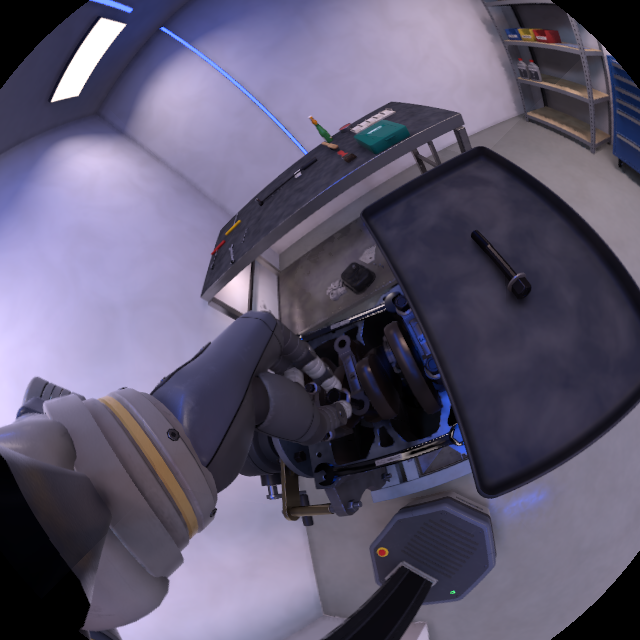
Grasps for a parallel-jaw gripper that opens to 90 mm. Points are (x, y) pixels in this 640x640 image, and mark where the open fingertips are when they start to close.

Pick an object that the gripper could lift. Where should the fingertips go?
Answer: [[507, 273], [532, 309]]

